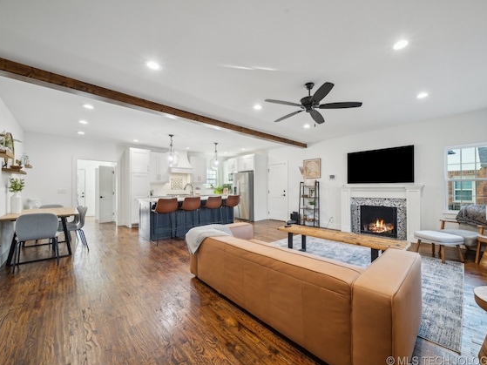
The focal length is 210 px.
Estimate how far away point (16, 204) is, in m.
3.67
